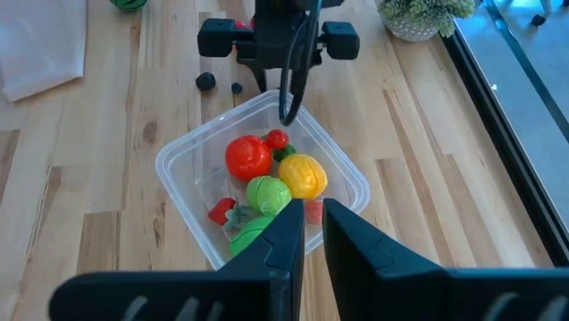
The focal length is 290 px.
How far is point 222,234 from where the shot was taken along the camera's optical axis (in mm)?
343

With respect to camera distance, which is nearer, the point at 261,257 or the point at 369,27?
the point at 261,257

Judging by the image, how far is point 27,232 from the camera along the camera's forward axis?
0.327 m

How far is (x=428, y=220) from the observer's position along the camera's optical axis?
0.373m

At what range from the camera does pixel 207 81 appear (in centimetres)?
43.0

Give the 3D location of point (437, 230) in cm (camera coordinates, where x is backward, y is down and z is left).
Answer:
(-36.8, 9.0, -19.6)

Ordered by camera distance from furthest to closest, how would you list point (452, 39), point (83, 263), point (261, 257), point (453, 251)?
point (452, 39) > point (453, 251) > point (83, 263) > point (261, 257)

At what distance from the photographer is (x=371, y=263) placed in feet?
0.198

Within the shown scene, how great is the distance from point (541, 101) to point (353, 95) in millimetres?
2085

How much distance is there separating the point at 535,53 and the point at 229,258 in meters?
2.665

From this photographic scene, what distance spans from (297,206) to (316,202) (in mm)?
258

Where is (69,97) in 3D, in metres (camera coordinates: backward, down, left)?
(-0.411, -0.090, 0.309)

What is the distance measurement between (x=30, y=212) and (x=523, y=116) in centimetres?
230.1

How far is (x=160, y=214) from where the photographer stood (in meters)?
0.349

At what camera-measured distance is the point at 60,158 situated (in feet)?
1.212

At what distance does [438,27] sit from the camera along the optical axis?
0.457 metres

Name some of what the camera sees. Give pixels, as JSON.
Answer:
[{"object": "clear tupperware", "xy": [180, 181]}]

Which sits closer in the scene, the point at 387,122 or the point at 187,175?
the point at 187,175
